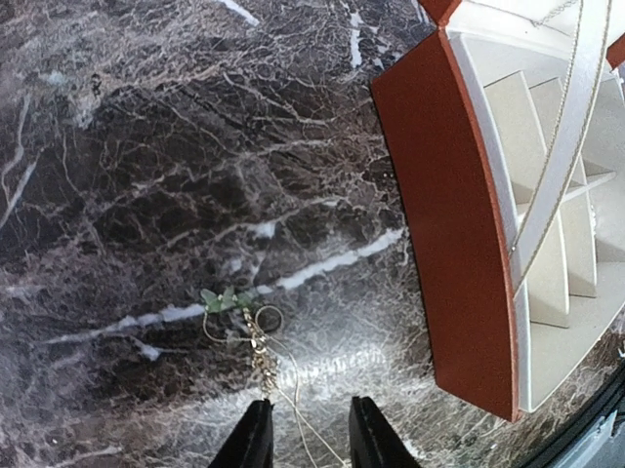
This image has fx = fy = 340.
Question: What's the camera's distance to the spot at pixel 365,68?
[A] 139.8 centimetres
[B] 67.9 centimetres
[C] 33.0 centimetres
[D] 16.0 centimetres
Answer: D

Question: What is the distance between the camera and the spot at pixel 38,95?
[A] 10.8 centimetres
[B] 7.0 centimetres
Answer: A

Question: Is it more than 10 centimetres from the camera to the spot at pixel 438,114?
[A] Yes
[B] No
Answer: A

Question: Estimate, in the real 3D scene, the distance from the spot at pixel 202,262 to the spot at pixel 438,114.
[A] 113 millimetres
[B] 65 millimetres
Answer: A

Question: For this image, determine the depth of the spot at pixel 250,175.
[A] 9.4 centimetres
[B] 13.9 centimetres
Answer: B

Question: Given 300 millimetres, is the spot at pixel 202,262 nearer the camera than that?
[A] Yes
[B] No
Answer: A

